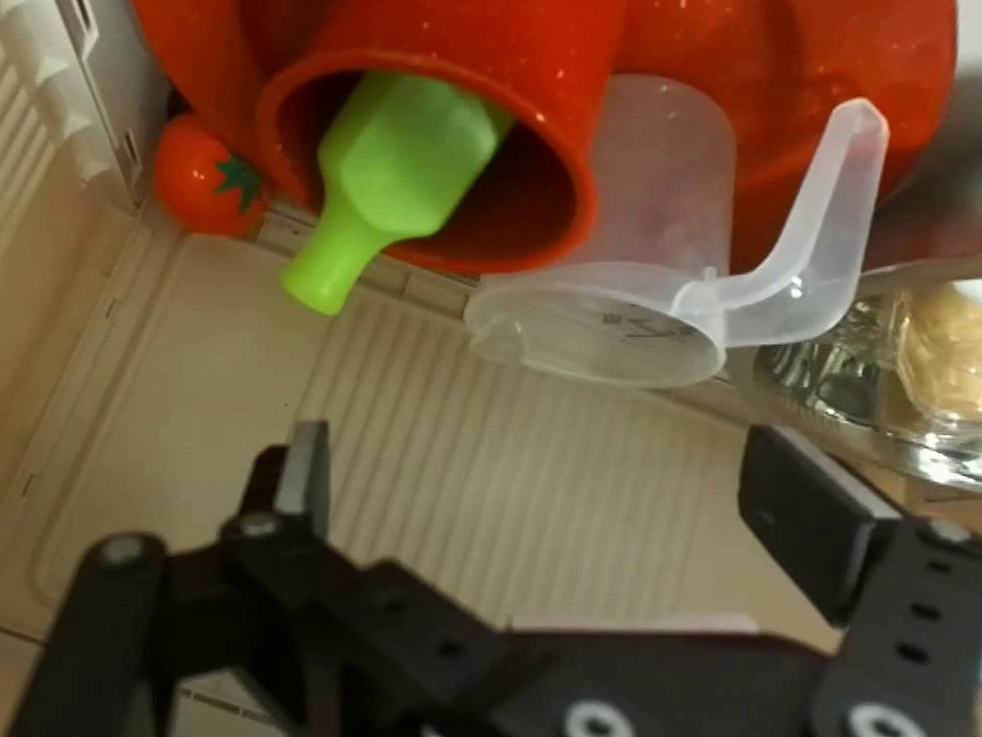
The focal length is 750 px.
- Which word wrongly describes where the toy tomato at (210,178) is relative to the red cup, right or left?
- right
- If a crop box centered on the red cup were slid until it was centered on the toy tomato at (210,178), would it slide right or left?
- left
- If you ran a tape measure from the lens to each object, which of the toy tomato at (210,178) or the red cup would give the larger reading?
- the toy tomato
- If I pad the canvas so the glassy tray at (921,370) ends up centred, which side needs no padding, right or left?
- left
